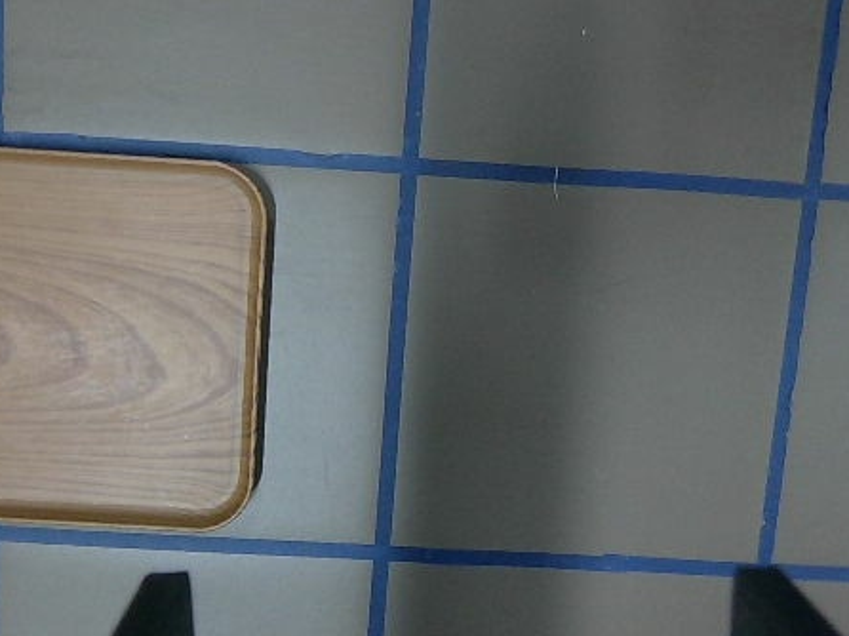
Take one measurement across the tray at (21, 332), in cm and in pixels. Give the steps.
Real span ≈ 22.3 cm
Edges: (4, 517), (24, 150)
Apparent span = √((24 − 4)² + (517 − 150)²) = 368 px
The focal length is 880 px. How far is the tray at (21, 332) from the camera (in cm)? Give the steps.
Depth = focal length × real span ÷ apparent span = 880 × 22.3 ÷ 368 = 53.3 cm
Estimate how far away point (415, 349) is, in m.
0.532
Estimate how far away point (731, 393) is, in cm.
54.1
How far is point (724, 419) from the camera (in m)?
0.543
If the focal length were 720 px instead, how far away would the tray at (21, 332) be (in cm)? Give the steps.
Depth = focal length × real span ÷ apparent span = 720 × 22.3 ÷ 368 = 43.6 cm
